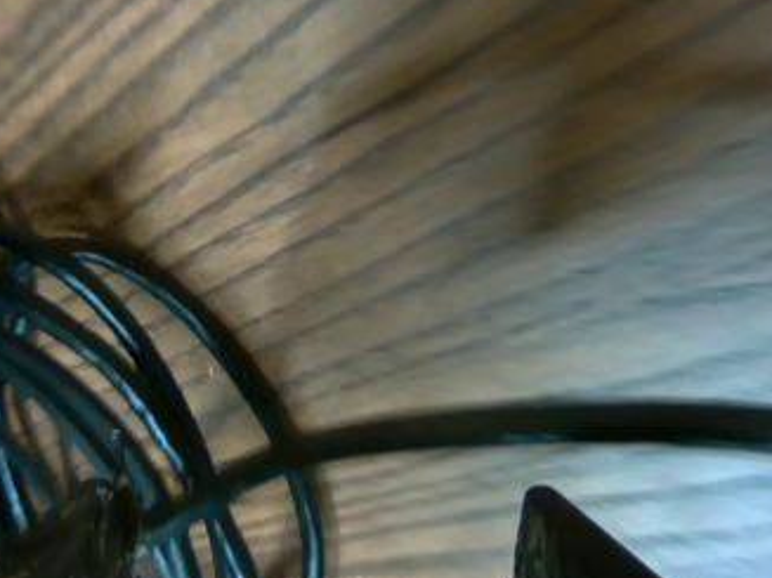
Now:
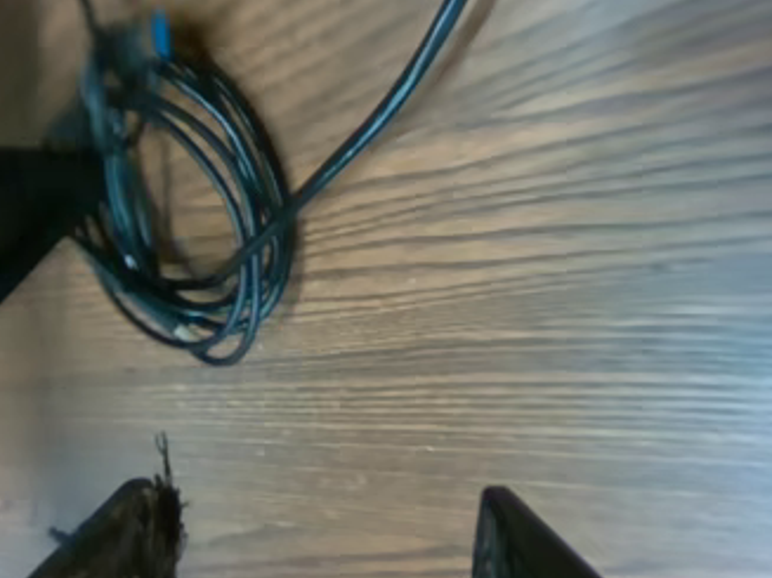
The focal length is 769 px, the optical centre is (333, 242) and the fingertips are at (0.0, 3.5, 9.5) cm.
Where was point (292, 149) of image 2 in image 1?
[291, 371]
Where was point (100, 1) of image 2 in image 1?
out of view
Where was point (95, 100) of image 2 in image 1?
out of view
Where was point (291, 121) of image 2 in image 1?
[286, 324]
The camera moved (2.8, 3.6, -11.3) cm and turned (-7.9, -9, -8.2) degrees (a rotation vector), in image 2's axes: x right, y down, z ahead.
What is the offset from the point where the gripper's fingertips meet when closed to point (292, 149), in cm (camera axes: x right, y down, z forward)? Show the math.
In image 1: (291, 371)
Lens distortion: small
With the camera's turn undone = (291, 371) rotated by (7.9, 9, 8.2) degrees = (401, 266)
Disparity in y = 266 - 149 = 117 px
Pixels from centre = 266 - 242 = 24 px
Depth = (focal length * move down - pixels from centre * move ahead) / disparity = (769 * 3.6 - 24 * (-11.3)) / 117 = (2768.4 - (-271.2)) / 117 = 3039.6 / 117 = 26.0 cm
Right of the camera = (x - centre x) * depth / focal length = (292 - 333) * 26.0 / 769 = -1.4 cm
Down from the camera = (y - centre y) * depth / focal length = (149 - 242) * 26.0 / 769 = -3.1 cm
From the fingertips = (right, down, depth) - fingertips = (-1.4, -3.1, 26.0) - (0.0, 3.5, 9.5) = (-1.4, -6.6, 16.5) cm
Would the fingertips close on that exact spot? no
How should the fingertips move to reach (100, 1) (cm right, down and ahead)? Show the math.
In image 1: out of view, so can't triangulate
Depth ~ 28.2 cm
Right of the camera = (x - centre x) * depth / focal length = (100 - 333) * 28.2 / 769 = -8.5 cm
Down from the camera = (y - centre y) * depth / focal length = (1 - 242) * 28.2 / 769 = -8.8 cm
From the fingertips = (right, down, depth) - fingertips = (-8.5, -8.8, 28.2) - (0.0, 3.5, 9.5) = (-8.5, -12.3, 18.7) cm
Would the fingertips close on that exact spot? no
